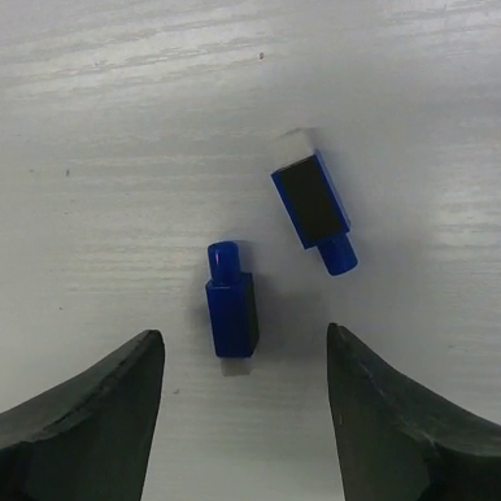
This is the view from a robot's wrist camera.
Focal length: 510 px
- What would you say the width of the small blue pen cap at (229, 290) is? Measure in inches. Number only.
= 0.5
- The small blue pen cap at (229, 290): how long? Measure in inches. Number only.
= 1.4
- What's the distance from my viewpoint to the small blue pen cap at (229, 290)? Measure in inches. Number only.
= 5.7
